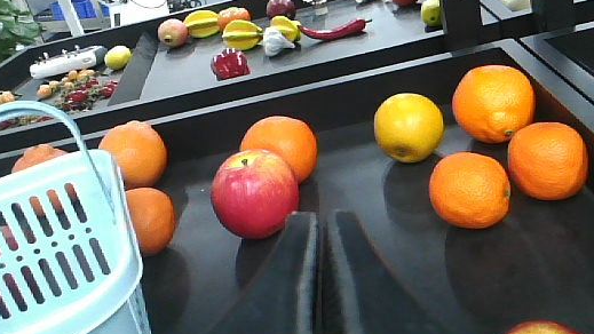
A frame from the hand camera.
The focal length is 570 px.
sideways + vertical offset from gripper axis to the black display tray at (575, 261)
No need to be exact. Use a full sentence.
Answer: The sideways and vertical offset from the gripper's axis to the black display tray at (575, 261) is 9 inches right and 9 inches down.
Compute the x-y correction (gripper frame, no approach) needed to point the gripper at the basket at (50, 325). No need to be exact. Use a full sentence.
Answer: The in-plane displacement from the gripper axis to the basket at (50, 325) amounts to 6 inches left and 6 inches down.
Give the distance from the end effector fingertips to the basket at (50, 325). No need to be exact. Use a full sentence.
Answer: The distance from the fingertips to the basket at (50, 325) is 11 inches.
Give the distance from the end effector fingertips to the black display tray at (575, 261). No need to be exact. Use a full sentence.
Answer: The distance from the fingertips to the black display tray at (575, 261) is 17 inches.
